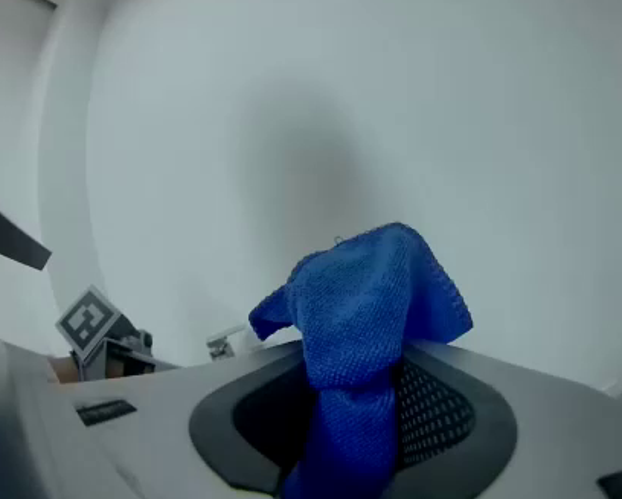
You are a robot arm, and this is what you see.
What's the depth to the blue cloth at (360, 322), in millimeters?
86 mm.
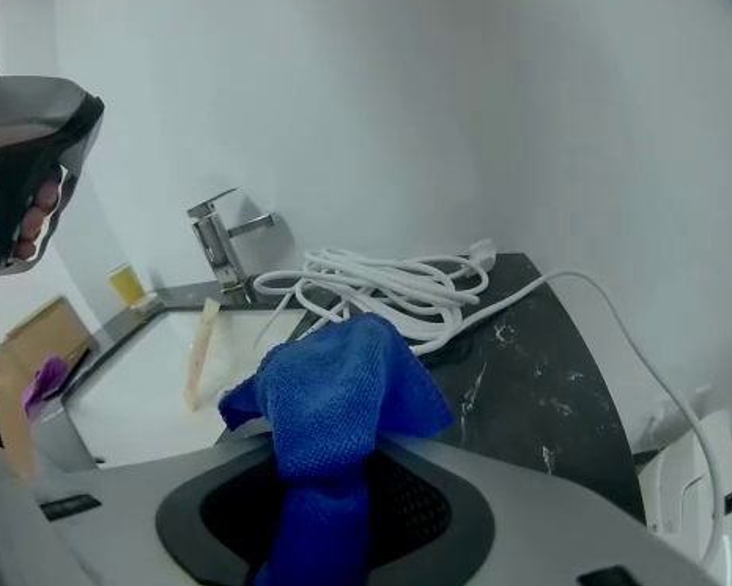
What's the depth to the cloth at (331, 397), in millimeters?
84 mm.
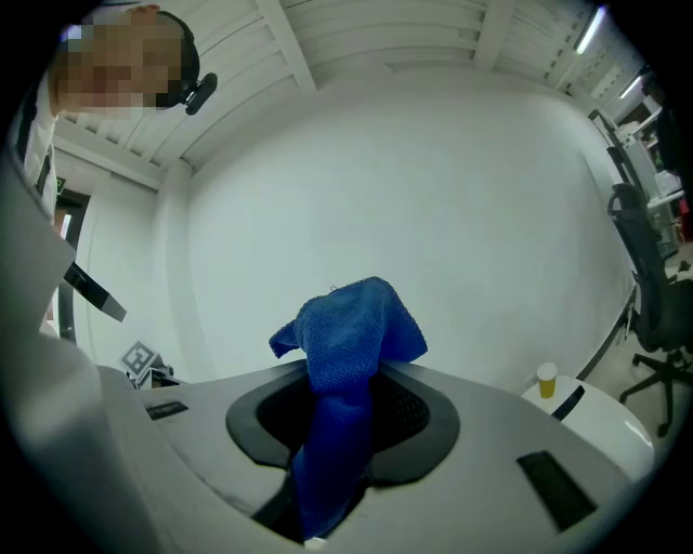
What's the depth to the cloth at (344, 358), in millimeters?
75 mm.
